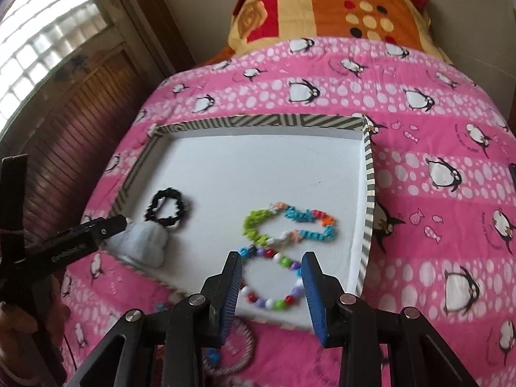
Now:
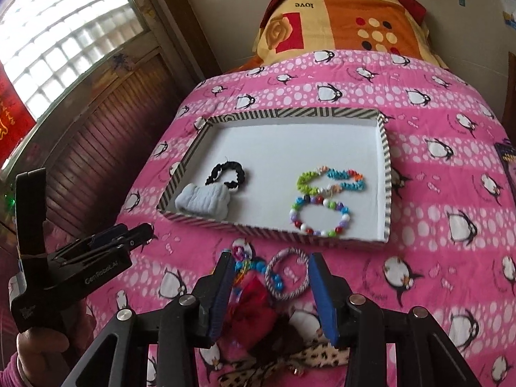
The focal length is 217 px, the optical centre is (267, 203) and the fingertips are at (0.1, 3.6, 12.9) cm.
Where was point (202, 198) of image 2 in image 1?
[134, 241]
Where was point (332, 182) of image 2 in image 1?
[290, 226]
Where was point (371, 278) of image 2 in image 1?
[326, 363]
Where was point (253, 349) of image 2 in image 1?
out of view
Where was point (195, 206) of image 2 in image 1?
[127, 250]
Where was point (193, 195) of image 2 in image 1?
[127, 235]
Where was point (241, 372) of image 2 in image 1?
out of view
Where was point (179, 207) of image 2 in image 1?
[113, 248]
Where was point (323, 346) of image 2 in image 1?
out of view
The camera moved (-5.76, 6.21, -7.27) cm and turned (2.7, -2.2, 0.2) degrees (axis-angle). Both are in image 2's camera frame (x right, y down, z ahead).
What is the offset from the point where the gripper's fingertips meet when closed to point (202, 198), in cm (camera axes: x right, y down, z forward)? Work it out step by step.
In image 1: (134, 241)
Lens distortion: too large to triangulate
Depth ≈ 28.9 cm
Right of the camera ≈ -8.9 cm
Down from the camera ≈ -0.7 cm
Offset = (right, down, depth) - fingertips = (-8.9, -0.7, 28.9) - (0.1, 3.6, 12.9) = (-9.0, -4.3, 16.0) cm
Between the fingers? no
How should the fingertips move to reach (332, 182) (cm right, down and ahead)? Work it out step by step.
In image 1: (290, 226)
Lens distortion: small
Without the rotation = (290, 226) rotated by (-2.7, 2.2, -0.2) degrees = (299, 236)
Shift in y = 236 - 182 = 54 px
Pixels from centre = 236 - 203 = 33 px
Depth = (focal length * move down - pixels from centre * move ahead) / shift = (217 * 6.21 - 33 * (-7.27)) / 54 = (1347.57 - (-239.91)) / 54 = 1587.48 / 54 = 29.4 cm
Right of the camera ≈ 9.0 cm
Down from the camera ≈ -3.0 cm
Offset = (right, down, depth) - fingertips = (9.0, -3.0, 29.4) - (0.1, 3.6, 12.9) = (8.9, -6.6, 16.5) cm
Between the fingers? no
